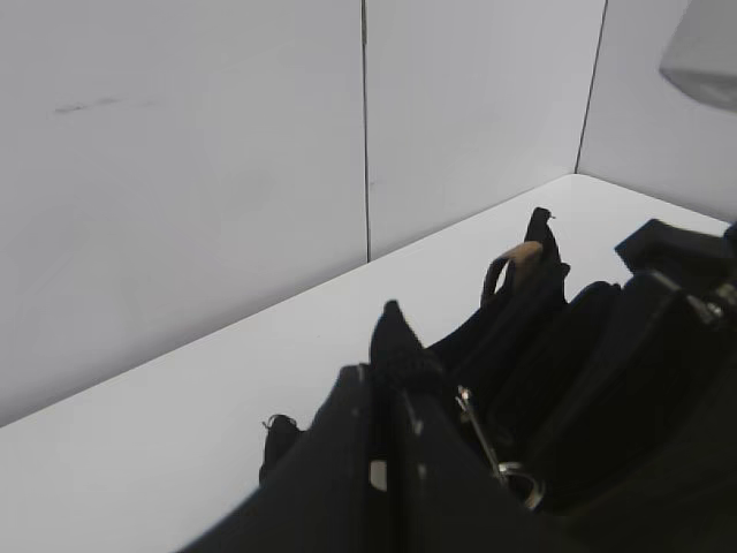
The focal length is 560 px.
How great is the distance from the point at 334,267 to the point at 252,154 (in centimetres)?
18.1

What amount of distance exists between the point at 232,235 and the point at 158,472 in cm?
22.6

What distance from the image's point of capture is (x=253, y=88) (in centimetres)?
50.5

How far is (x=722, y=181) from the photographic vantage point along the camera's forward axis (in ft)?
2.45

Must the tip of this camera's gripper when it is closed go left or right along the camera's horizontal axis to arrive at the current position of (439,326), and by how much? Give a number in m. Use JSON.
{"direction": "right", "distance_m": 0.067}

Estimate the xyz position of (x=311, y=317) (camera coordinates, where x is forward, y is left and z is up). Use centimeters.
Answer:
(57.1, 5.8, -6.0)

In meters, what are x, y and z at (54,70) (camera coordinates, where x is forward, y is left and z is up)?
(0.403, 0.221, 0.132)

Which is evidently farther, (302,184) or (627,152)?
(627,152)

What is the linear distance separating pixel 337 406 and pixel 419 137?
0.59 m

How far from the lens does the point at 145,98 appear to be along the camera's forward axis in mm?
450

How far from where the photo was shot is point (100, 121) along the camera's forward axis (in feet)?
1.43

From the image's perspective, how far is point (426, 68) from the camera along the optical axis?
0.63 metres

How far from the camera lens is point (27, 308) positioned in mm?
456

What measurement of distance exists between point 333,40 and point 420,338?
0.963ft

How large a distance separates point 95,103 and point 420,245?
1.282 ft

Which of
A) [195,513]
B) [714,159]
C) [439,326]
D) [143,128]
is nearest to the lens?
[195,513]

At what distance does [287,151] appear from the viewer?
553 mm

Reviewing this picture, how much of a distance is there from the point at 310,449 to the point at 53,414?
465 mm

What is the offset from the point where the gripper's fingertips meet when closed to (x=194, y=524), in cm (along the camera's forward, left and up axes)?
(25.8, 11.8, -14.5)

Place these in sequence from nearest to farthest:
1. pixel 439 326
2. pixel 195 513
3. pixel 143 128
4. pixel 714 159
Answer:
pixel 195 513, pixel 143 128, pixel 439 326, pixel 714 159

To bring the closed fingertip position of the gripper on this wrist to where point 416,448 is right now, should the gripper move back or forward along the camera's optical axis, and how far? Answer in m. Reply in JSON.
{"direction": "back", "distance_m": 0.035}

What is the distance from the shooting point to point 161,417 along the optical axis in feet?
1.51

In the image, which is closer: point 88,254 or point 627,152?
point 88,254

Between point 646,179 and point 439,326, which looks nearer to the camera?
point 439,326

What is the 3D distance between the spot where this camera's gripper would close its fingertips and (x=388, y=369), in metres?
0.01

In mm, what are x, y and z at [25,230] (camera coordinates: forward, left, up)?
(433, 259, 20)

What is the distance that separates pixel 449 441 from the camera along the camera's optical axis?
87 mm
